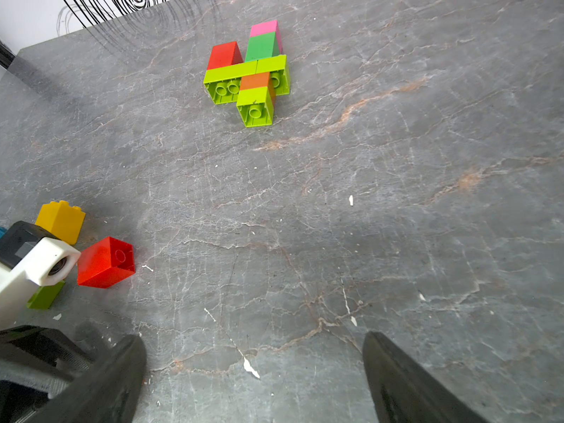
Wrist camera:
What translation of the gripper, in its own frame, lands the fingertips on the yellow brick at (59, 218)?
Left 225 millimetres; down 41 millimetres; forward 175 millimetres.
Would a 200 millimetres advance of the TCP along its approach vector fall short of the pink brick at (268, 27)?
Yes.
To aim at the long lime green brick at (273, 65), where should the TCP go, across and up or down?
Right 18 millimetres; up 104 millimetres.
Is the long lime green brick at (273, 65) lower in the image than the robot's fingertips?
No.
